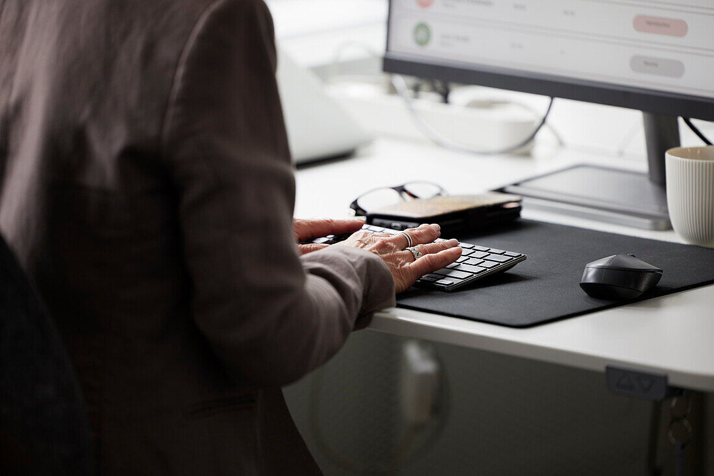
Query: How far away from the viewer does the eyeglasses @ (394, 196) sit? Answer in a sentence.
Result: From the lens, the eyeglasses @ (394, 196) is about 186 centimetres away.
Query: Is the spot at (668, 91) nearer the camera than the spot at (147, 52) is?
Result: no
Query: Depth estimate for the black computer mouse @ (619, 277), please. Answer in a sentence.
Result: Along the camera's viewing axis, the black computer mouse @ (619, 277) is 156 centimetres out.
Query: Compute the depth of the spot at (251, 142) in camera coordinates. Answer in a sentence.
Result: Looking through the camera, the spot at (251, 142) is about 136 centimetres away.
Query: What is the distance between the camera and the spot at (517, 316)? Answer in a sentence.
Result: The z-distance from the camera to the spot at (517, 316) is 152 centimetres.
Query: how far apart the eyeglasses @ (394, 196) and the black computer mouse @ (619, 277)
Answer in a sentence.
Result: The vector from the eyeglasses @ (394, 196) to the black computer mouse @ (619, 277) has a length of 40 centimetres.
